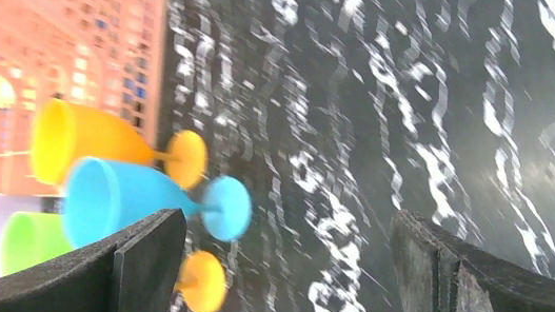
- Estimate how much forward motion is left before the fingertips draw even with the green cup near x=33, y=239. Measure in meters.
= 0.140
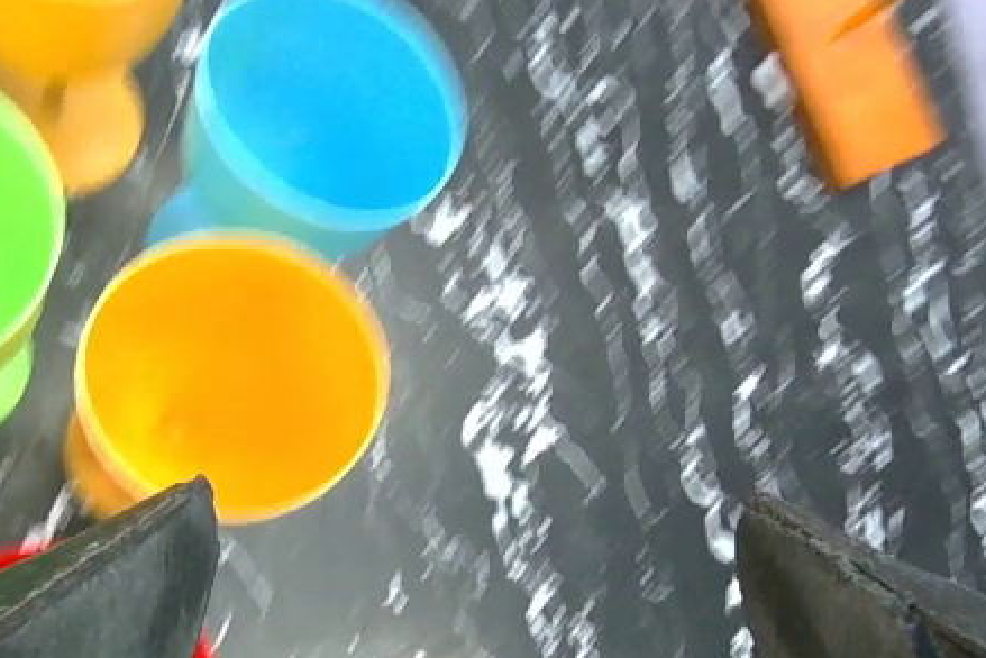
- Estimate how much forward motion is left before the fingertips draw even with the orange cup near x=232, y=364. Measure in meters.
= 0.126
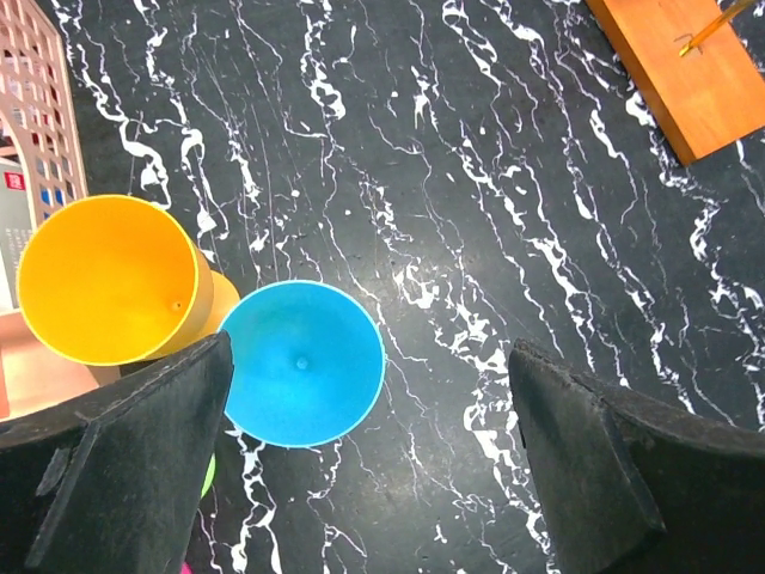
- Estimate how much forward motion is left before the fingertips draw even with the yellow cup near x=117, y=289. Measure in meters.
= 0.109
